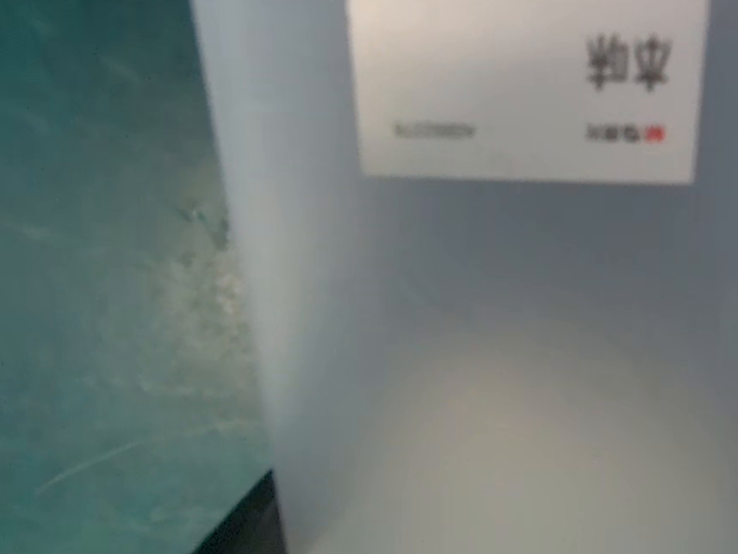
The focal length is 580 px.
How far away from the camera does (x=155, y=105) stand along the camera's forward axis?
0.308ft

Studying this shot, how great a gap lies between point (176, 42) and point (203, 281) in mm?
36

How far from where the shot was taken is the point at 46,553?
14.6 centimetres

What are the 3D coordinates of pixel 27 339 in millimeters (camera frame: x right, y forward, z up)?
(-55, 122, -8)

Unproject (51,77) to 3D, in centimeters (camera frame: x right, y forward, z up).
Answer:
(-4.5, 9.7, 2.8)

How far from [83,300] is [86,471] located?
0.115 ft

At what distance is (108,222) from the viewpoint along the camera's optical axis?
0.11 meters

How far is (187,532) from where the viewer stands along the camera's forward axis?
0.13m

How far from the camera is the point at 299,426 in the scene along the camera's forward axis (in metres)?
0.07

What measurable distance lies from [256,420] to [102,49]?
62 mm

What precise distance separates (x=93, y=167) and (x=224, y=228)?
0.02m

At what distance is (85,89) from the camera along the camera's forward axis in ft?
0.32

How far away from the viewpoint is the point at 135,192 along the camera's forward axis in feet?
0.33

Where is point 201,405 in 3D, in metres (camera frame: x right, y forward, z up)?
(-0.027, 0.118, -0.019)

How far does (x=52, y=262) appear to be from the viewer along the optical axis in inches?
4.44

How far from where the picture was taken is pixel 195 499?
0.13m
